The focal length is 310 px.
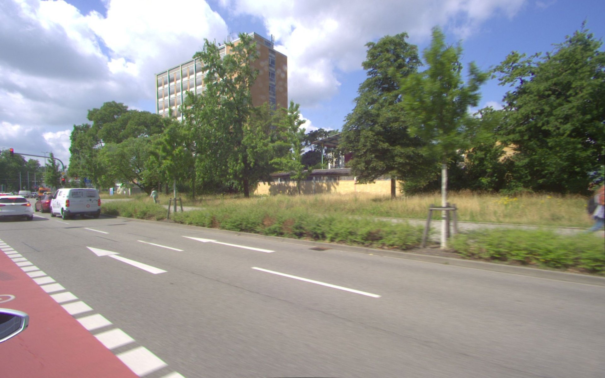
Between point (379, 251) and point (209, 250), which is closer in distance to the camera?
point (379, 251)

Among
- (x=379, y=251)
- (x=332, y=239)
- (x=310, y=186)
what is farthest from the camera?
(x=310, y=186)

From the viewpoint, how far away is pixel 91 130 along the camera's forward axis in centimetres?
6608

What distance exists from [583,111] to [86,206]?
2996 cm

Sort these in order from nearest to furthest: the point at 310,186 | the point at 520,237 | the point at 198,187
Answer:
the point at 520,237
the point at 310,186
the point at 198,187

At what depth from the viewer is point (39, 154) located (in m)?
33.4

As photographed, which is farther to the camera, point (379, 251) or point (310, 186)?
point (310, 186)

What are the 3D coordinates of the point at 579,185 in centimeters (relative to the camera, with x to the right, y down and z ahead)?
(1611, -53, 1798)

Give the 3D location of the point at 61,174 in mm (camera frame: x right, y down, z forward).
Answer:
(-32484, -2552, 41627)

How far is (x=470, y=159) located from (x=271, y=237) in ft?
56.7

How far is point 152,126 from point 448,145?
71.5 m

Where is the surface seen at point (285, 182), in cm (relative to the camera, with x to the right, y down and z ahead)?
(-214, -144, 3869)

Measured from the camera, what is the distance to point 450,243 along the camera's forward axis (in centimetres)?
730

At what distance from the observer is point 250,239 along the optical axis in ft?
34.9

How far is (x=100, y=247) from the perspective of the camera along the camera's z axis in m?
8.99

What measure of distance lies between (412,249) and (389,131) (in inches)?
560

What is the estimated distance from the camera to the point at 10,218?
60.3ft

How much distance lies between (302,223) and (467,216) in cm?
820

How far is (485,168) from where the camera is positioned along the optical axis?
71.5 ft

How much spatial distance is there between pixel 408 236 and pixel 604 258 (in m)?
3.72

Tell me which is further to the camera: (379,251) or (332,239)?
(332,239)

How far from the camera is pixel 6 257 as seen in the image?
7.61 m

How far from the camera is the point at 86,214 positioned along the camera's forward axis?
2180cm
